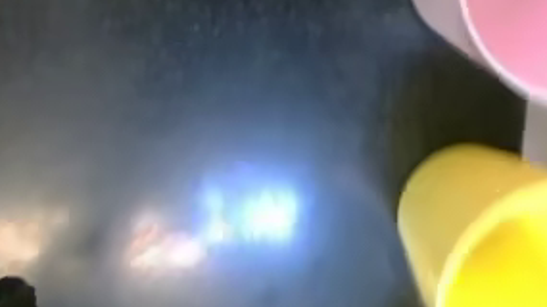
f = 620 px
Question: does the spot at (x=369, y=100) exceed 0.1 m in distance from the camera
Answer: Yes.

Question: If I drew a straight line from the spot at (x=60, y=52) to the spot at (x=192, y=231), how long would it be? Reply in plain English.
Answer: A straight line from the spot at (x=60, y=52) to the spot at (x=192, y=231) would be 0.086 m long.

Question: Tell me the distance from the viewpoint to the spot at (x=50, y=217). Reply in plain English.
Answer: The z-distance from the camera to the spot at (x=50, y=217) is 0.248 m.

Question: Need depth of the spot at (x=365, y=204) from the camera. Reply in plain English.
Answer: The camera is separated from the spot at (x=365, y=204) by 0.264 m.

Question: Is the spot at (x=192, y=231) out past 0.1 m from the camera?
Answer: Yes.

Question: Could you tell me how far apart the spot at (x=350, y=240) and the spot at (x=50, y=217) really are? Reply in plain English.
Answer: The estimated distance from the spot at (x=50, y=217) to the spot at (x=350, y=240) is 0.122 m.

